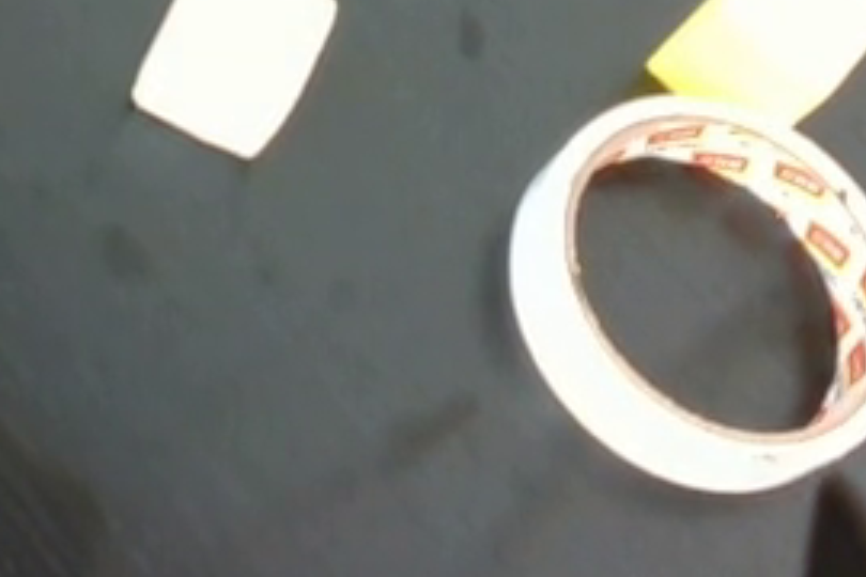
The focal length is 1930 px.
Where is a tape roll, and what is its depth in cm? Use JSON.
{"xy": [755, 155], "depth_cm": 49.8}
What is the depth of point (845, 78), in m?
0.533
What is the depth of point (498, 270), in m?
0.475
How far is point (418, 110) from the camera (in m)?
0.491
